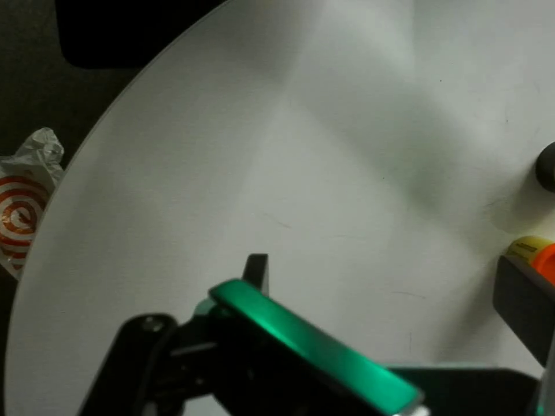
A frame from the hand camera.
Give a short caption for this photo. A robot gripper reaches over a mostly empty, round-edged white table.
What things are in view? There is a pale rounded table, a plastic bag, a black gripper with a shiny green part, and some dark, yellow and orange items at the right edge.
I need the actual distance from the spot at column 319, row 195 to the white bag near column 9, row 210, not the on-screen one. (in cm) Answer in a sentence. They're about 101.5cm apart.
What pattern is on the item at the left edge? It has curved, ring-like stripes in red-orange and white.
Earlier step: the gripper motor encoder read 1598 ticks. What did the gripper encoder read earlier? The gripper motor encoder read 1598 ticks.
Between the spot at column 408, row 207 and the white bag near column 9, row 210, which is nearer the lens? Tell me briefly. Closer: the spot at column 408, row 207
